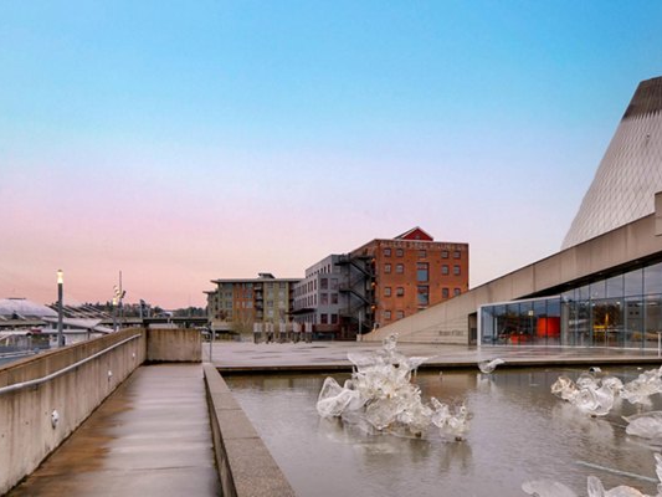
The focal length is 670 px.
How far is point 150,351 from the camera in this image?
2421 centimetres

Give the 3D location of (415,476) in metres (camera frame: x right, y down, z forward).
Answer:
(0.97, 2.62, 7.65)

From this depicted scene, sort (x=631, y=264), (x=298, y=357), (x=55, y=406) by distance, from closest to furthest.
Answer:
(x=55, y=406) → (x=298, y=357) → (x=631, y=264)

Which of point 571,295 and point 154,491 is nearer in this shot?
point 154,491

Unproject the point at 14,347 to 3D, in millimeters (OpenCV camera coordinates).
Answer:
(-14878, 4639, 31168)

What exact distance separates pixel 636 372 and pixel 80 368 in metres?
19.1

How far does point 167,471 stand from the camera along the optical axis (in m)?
6.70

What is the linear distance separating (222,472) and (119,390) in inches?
351

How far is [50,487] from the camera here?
235 inches

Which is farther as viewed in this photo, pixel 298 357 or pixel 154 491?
pixel 298 357

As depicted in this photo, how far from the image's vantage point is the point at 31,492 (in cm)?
581

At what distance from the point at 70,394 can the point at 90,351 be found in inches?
79.8

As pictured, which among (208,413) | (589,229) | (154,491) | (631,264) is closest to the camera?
(154,491)

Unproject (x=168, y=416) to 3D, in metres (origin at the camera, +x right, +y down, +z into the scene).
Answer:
(-2.57, 2.66, 10.48)

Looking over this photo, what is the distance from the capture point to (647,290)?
38.8 meters

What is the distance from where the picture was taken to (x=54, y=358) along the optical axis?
24.6 ft

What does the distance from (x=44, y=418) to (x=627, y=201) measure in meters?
66.7

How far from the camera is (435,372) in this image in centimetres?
2155

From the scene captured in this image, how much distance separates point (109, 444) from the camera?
809 centimetres

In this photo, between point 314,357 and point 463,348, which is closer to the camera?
point 314,357

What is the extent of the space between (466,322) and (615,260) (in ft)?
61.7

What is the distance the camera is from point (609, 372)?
2234 cm

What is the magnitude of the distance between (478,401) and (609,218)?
57059mm
